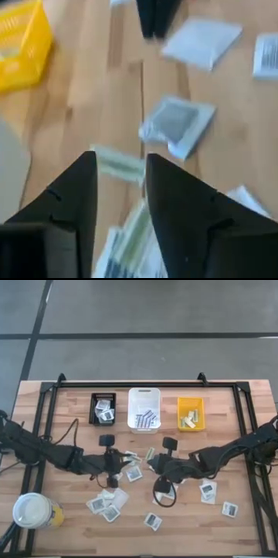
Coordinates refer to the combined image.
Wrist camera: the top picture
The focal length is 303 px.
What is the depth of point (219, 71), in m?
0.274
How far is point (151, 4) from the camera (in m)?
0.130
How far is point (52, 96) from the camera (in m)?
0.355
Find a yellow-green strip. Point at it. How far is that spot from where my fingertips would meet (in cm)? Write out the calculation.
Where the fingertips would meet: pixel (124, 165), depth ≈ 11.0 cm
Yellow-green strip: pixel (120, 164), depth ≈ 25.8 cm
Ahead = object depth - fingertip depth = 25.8 - 11.0 = 14.8 cm
Right of the fingertips ≈ 1.1 cm
Down from the fingertips ≈ 2.5 cm
Straight-line distance = sqrt(ahead^2 + right^2 + down^2) = sqrt(14.8^2 + 1.1^2 + 2.5^2) = 15.0 cm
